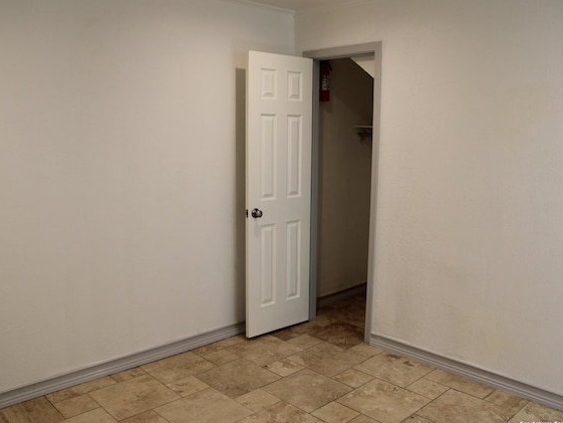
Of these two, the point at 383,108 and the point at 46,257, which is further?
the point at 383,108

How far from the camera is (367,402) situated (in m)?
2.95

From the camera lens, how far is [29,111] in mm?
2800

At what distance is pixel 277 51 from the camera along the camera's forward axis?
3987mm

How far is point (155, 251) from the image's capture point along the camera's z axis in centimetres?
340

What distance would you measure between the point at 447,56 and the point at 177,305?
2.41 meters

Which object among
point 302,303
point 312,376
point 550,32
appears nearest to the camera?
point 550,32

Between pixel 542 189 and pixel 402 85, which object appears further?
pixel 402 85

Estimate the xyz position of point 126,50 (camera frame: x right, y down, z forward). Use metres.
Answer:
(-0.95, -0.98, 3.14)

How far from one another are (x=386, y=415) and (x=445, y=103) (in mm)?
1887

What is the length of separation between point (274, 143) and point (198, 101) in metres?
0.63

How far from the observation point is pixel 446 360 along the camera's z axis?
3.33 meters

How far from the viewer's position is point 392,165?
351cm

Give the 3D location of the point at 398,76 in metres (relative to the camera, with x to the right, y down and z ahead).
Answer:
(0.79, -0.90, 3.42)

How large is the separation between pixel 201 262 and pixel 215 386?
2.95 feet

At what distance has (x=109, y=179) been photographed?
3142 millimetres

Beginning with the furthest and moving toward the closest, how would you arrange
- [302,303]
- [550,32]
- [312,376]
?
[302,303] > [312,376] > [550,32]

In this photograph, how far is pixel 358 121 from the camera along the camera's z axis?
4.78 m

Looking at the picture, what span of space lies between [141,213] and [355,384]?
1.73 m

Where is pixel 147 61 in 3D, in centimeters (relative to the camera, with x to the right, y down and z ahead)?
(-85, -94, 324)

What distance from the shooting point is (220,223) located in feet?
12.3

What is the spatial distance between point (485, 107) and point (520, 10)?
0.54m

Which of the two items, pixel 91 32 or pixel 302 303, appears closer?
pixel 91 32
